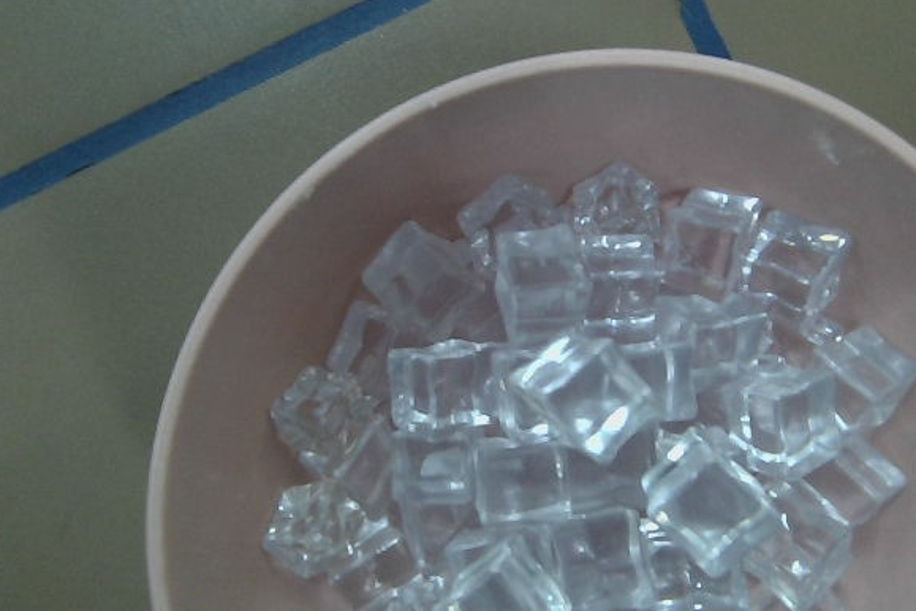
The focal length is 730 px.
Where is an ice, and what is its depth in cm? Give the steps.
Position in the image: (581, 383)
Endpoints: (545, 348), (629, 437)
Size in pixels = √((629 - 545)² + (437 - 348)²) = 122 px
Physical size ≈ 2.8 cm
Depth = focal length × physical size / size in pixels = 730 × 2.8 / 122 = 16.8 cm
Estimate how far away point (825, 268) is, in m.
0.196
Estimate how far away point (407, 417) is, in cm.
19.8
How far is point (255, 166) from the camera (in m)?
0.248
